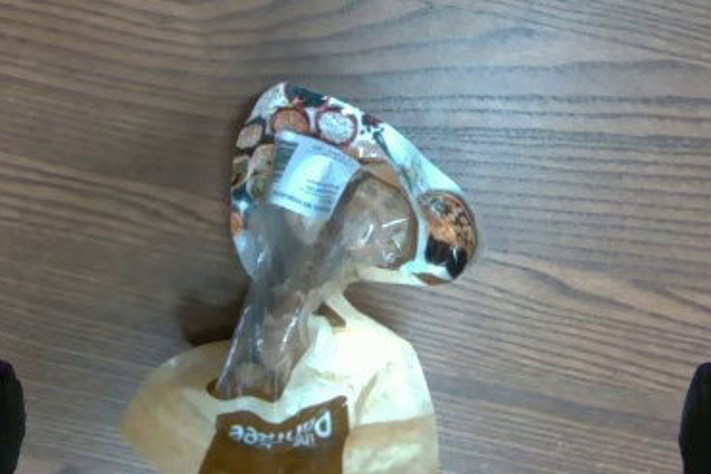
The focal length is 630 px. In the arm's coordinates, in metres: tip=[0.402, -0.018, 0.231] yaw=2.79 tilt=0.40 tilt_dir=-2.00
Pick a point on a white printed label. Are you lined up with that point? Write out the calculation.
White printed label: at (312, 173)
Going straight down, the gripper lands at: (327, 228)
Offset right in the picture ≈ -0.008 m
Offset up in the picture ≈ 0.024 m
Picture right, in the arm's axes = (cos(yaw), sin(yaw)) = (cos(2.79), sin(2.79)) = (-0.939, 0.344)
Picture up, in the arm's axes = (-sin(yaw), cos(yaw)) = (-0.344, -0.939)
Move = offset right × picture right + offset up × picture up = -0.008 × (-0.939, 0.344) + 0.024 × (-0.344, -0.939) = (-0.001, -0.025) m
Target = tip + move = (0.402, -0.018) + (-0.001, -0.025) = (0.401, -0.043) m
Length of the move = √((-0.001)² + (-0.025)²) = 0.025 m
Lined up (within 0.02 m)? 0.025 ≥ 0.02, so no
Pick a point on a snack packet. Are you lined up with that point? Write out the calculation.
Snack packet: at (277, 419)
Going straight down, the gripper lands at: (327, 228)
Offset right in the picture ≈ -0.022 m
Offset up in the picture ≈ -0.090 m
Picture right, in the arm's axes = (cos(yaw), sin(yaw)) = (cos(2.79), sin(2.79)) = (-0.939, 0.344)
Picture up, in the arm's axes = (-sin(yaw), cos(yaw)) = (-0.344, -0.939)
Move = offset right × picture right + offset up × picture up = -0.022 × (-0.939, 0.344) + (-0.090) × (-0.344, -0.939) = (0.052, 0.077) m
Target = tip + move = (0.402, -0.018) + (0.052, 0.077) = (0.454, 0.059) m
Length of the move = √(0.052² + 0.077²) = 0.093 m
Lined up (within 0.02 m)? 0.093 ≥ 0.02, so no
